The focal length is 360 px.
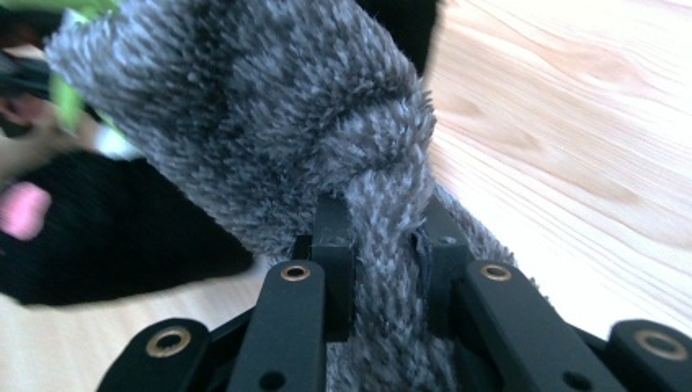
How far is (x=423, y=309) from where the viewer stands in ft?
0.25

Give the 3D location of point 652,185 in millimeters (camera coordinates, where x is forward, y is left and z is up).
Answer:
(160, -139, 5)

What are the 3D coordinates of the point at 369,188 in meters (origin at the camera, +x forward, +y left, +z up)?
(0.086, -0.006, 0.002)

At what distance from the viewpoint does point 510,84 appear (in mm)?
202

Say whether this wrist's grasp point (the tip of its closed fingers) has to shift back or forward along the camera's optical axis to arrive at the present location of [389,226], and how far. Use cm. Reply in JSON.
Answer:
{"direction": "back", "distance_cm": 3.1}

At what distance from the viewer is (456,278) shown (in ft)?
0.25

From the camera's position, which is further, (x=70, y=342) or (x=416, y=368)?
(x=70, y=342)

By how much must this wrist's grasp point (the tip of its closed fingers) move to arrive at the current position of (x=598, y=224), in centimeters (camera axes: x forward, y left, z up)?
(4.7, -10.6, -0.7)

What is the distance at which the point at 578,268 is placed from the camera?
0.15 m

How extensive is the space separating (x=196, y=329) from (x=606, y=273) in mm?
165

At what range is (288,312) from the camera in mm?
60

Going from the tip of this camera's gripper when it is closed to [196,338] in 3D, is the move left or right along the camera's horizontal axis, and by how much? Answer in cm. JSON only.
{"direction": "left", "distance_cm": 3.3}

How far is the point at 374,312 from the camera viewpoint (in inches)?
3.04

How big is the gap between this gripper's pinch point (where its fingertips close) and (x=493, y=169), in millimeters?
101

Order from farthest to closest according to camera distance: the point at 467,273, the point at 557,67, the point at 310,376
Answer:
the point at 557,67 → the point at 467,273 → the point at 310,376

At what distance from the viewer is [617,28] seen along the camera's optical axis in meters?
0.20

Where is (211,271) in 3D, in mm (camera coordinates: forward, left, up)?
(201, 76, -43)

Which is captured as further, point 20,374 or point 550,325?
point 20,374

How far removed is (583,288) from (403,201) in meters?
0.12

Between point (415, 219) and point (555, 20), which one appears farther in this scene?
point (555, 20)

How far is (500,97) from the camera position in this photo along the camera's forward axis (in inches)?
7.89

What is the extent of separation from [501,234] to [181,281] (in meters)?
0.17

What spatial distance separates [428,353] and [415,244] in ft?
0.08

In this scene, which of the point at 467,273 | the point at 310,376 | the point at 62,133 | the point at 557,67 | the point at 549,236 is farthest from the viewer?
the point at 62,133

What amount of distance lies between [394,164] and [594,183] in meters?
0.13

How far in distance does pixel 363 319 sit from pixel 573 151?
0.16 m

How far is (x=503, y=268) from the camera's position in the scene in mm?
73
